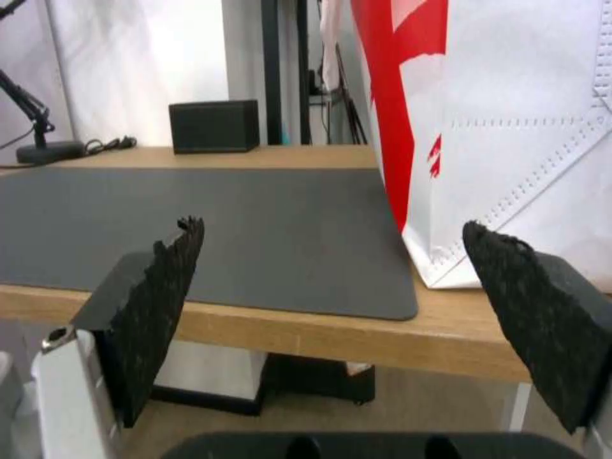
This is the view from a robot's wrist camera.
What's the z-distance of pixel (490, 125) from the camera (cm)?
20.5 cm
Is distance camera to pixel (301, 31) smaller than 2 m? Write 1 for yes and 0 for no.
1
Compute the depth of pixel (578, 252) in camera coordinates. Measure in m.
0.206 m
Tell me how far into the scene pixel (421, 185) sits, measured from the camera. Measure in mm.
226 mm
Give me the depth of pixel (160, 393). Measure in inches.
49.5 in
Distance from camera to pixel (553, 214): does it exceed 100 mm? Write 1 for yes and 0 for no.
1
